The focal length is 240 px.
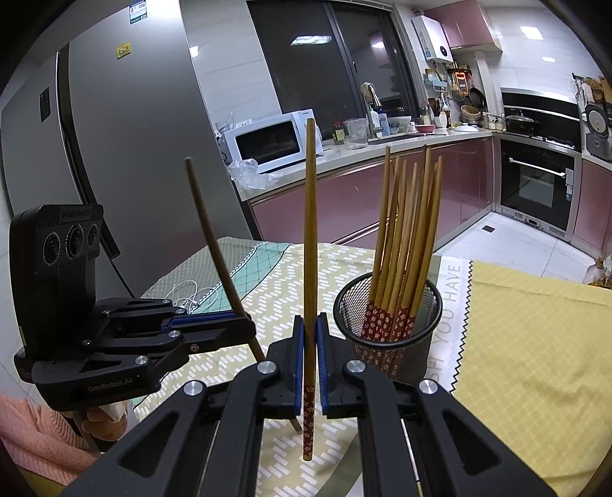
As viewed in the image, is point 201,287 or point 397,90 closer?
point 201,287

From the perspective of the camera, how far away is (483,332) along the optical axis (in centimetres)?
21.1

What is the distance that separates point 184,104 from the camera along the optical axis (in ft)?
1.741

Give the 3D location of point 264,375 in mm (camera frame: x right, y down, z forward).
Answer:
(-15, 38, 74)

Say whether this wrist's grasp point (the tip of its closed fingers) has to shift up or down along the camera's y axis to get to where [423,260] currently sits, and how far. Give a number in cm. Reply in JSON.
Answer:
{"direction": "up", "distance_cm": 4.0}

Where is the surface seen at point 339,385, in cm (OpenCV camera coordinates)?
(1.1, 4.2, 7.4)

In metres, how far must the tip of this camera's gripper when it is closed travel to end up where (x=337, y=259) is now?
0.286

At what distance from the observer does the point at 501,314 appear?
21.7cm

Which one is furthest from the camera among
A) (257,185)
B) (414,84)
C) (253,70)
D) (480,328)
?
(414,84)

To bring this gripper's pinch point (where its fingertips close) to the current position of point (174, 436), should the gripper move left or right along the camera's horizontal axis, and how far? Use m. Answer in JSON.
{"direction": "left", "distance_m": 0.038}

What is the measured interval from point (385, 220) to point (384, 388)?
162 millimetres

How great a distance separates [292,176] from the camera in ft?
2.852

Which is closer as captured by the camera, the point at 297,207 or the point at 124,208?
the point at 124,208

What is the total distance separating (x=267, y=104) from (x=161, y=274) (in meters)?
1.145

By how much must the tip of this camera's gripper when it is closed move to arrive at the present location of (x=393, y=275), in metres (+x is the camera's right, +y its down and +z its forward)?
(0.076, -0.027, 0.073)

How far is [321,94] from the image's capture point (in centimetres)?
134.4

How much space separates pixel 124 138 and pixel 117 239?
1.105 ft

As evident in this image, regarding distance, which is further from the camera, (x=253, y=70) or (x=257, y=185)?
(x=253, y=70)

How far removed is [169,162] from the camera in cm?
59.1

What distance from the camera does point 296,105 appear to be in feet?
4.282

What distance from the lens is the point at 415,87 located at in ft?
5.182

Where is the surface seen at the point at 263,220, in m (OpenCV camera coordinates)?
(-0.174, -0.176, 0.900)

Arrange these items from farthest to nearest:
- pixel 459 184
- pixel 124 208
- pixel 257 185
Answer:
pixel 459 184
pixel 257 185
pixel 124 208

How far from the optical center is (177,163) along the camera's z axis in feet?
1.984

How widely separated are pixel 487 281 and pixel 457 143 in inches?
58.23

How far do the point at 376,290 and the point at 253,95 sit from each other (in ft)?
4.715

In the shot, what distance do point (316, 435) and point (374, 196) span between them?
1.062 meters
